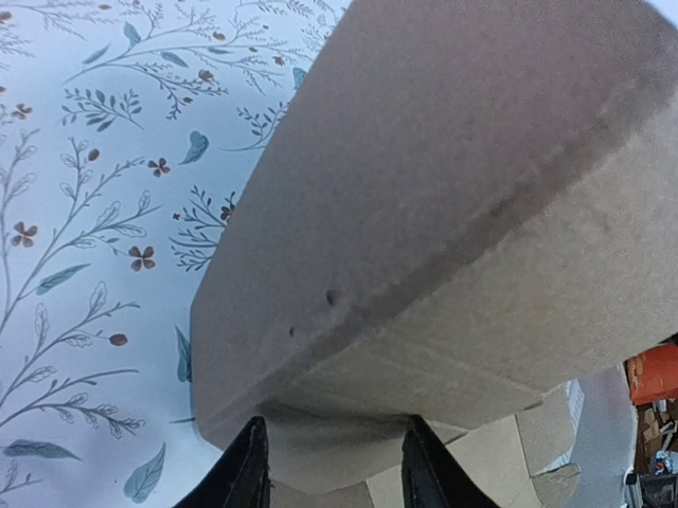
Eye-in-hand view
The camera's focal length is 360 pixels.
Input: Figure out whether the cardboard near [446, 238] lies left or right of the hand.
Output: Pretty sure it's right.
